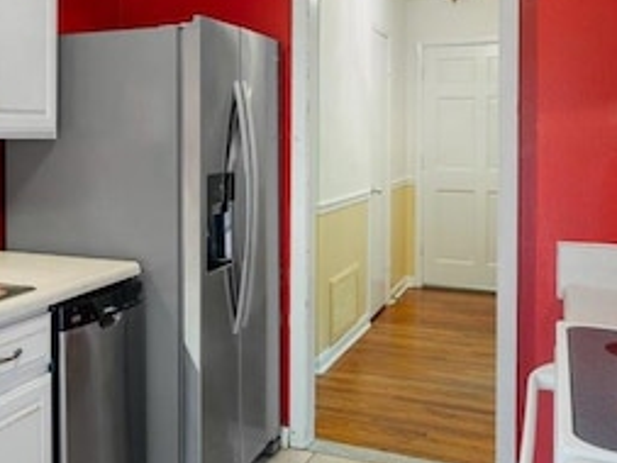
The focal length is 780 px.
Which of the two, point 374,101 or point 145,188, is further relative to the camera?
point 374,101

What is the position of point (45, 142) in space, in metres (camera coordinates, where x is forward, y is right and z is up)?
(2.72, -0.96, 0.32)

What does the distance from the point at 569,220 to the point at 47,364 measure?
155 centimetres

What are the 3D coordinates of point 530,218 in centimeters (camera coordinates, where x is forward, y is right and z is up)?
(313, 81, 7)

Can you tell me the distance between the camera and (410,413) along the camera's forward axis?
13.3 ft

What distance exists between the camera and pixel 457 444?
12.1 feet

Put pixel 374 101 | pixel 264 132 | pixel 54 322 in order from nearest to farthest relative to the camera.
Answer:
pixel 54 322
pixel 264 132
pixel 374 101

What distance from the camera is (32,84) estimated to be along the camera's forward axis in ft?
8.06

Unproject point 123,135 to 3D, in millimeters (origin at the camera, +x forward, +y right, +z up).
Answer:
(2634, -647, 334)

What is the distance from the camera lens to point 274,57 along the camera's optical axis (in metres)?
3.27

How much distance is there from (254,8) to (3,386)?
6.64ft

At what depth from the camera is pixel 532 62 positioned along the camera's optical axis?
304 centimetres

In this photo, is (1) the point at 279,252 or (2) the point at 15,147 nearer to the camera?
(2) the point at 15,147

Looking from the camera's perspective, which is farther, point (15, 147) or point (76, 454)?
point (15, 147)

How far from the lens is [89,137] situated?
2672mm

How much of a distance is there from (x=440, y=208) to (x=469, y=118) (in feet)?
2.63

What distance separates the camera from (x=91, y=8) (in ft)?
10.9

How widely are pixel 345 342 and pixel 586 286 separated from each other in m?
2.74

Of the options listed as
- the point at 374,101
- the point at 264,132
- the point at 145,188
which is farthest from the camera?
the point at 374,101

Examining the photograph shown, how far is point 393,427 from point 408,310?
2.41 meters

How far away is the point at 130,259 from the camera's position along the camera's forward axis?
8.80 feet

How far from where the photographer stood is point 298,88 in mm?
3359

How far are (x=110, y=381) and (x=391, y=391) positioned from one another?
2.15 metres
